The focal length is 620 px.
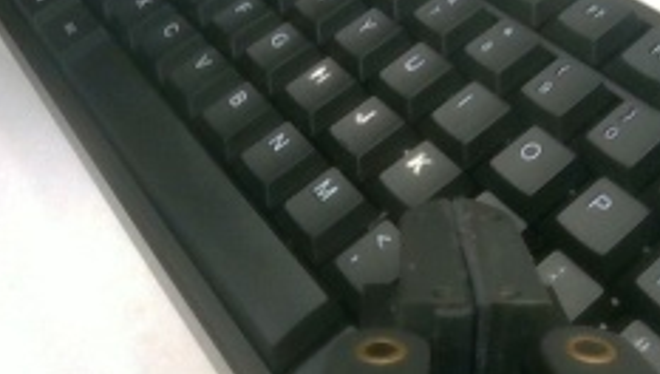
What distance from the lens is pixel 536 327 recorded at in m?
0.072

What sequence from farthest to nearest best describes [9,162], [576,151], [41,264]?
1. [9,162]
2. [41,264]
3. [576,151]

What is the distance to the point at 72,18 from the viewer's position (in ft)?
0.637

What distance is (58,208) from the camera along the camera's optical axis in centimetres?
17.8

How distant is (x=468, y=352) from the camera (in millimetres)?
73

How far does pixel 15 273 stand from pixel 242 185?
0.069 meters

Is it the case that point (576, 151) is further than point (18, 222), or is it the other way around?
point (18, 222)

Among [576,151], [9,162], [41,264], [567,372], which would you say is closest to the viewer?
[567,372]

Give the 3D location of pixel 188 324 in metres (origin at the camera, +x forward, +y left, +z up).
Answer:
(0.147, 0.033, -0.032)

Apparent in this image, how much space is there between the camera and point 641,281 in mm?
105

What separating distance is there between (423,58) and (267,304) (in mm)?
69

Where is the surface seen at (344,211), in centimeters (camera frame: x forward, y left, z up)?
(13.0, -0.3, -0.5)

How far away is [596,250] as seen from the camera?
110 mm

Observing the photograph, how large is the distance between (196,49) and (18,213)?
0.068m

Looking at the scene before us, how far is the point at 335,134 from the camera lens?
14.1 cm

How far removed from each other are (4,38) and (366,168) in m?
0.158

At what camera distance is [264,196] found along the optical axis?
0.140 m

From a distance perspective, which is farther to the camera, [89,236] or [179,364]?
[89,236]

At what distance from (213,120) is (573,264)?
0.091 m

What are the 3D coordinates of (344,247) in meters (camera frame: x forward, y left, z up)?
(0.128, -0.003, -0.013)

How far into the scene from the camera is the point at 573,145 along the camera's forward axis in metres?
0.128

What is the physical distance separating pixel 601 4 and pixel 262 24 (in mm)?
87

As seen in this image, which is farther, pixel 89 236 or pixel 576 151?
pixel 89 236
